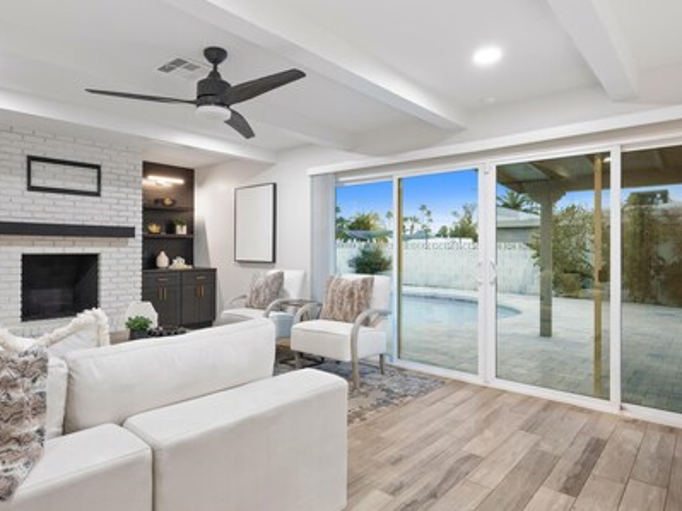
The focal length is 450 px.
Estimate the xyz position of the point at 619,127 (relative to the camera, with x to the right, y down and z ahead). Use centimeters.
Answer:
(194, -92, 353)

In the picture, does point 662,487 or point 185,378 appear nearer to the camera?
point 185,378

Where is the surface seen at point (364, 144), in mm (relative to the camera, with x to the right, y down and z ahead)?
(218, -1213, 4978)

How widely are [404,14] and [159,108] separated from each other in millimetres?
2646

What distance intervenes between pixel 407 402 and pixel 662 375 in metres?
1.84

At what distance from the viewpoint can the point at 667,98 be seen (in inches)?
133

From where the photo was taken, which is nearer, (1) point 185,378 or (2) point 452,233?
(1) point 185,378

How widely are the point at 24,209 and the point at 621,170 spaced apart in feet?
17.9

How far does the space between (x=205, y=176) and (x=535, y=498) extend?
5.84 metres

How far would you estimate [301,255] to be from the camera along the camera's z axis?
18.3ft

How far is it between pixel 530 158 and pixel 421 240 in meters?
1.27

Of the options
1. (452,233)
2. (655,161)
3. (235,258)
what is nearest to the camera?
(655,161)

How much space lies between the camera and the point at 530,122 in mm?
3942

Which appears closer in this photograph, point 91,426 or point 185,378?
point 91,426

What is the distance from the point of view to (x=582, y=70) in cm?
340

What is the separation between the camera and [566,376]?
13.3ft

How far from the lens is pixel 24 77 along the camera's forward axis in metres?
3.19

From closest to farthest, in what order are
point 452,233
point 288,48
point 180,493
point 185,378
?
point 180,493 → point 185,378 → point 288,48 → point 452,233

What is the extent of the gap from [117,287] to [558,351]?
15.2 ft

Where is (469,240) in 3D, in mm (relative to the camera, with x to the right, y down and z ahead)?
(1165, -152, 4484)

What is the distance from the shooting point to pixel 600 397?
3.84m

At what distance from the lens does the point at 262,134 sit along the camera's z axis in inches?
200

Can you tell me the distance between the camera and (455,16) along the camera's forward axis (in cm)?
257
